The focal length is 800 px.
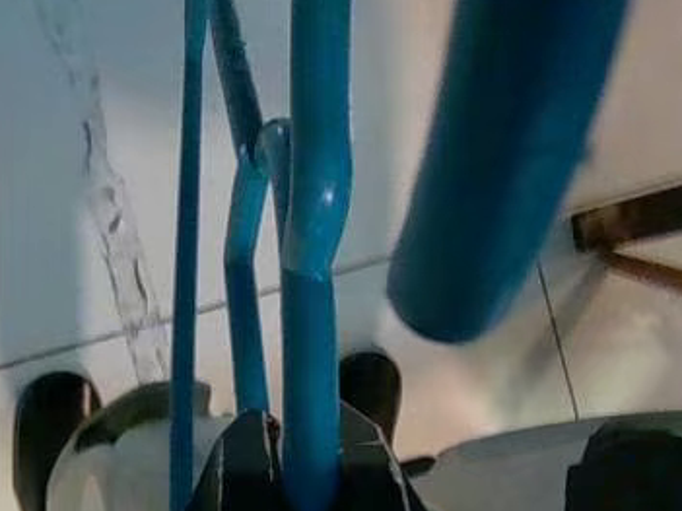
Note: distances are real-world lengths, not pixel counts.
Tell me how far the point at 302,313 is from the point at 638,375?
2.724 ft

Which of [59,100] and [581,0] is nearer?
[581,0]

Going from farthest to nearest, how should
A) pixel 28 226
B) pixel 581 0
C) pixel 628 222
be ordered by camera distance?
pixel 628 222 > pixel 28 226 > pixel 581 0

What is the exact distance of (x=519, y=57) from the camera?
0.066 metres

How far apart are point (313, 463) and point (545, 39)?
0.044 meters

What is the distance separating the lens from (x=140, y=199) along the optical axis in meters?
0.634

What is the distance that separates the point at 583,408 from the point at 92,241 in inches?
20.09

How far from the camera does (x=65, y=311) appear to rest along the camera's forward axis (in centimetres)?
60.4

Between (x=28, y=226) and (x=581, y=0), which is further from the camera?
(x=28, y=226)

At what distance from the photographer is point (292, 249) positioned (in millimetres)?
81

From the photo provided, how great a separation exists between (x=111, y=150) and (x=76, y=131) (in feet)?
0.102

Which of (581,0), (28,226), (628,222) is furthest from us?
(628,222)

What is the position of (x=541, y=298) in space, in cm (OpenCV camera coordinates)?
(19.5, 4.4, 81.1)

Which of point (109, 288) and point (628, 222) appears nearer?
point (109, 288)

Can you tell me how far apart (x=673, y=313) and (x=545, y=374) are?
0.171m

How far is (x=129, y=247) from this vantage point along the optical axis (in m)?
0.628

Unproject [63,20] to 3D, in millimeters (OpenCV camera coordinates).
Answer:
(-221, -187, 622)

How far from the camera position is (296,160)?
0.265ft

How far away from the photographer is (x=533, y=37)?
64mm

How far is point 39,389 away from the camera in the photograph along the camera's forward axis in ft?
1.899

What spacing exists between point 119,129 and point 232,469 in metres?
0.590

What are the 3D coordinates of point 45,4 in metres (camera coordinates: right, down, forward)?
(-0.233, -0.198, 0.617)

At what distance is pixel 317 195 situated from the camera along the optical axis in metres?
0.080
